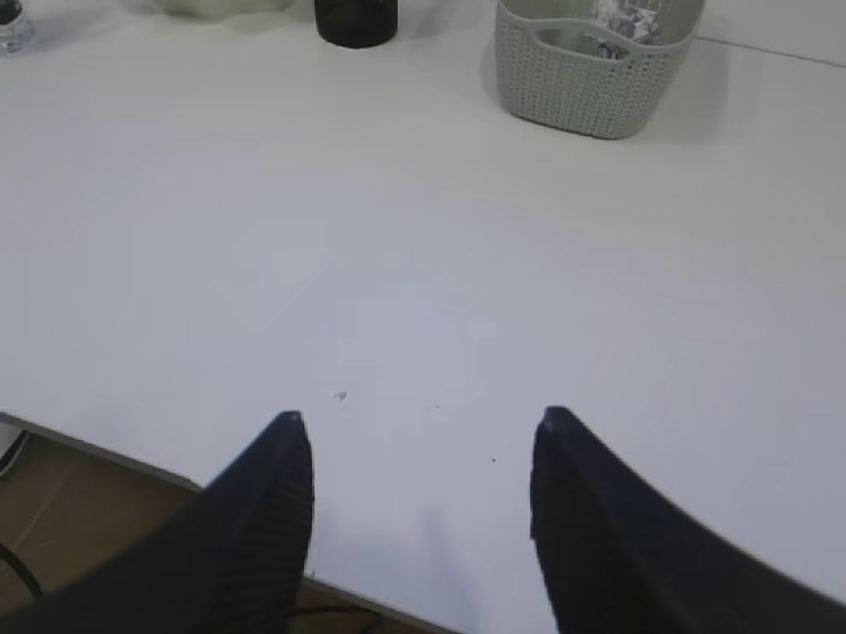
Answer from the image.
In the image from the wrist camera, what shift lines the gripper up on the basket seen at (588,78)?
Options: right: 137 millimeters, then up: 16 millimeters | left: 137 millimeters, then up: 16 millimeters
right: 137 millimeters, then up: 16 millimeters
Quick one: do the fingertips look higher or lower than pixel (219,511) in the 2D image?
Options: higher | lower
higher
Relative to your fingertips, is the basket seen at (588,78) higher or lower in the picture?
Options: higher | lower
higher
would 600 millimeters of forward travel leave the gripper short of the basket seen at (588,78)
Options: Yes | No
No
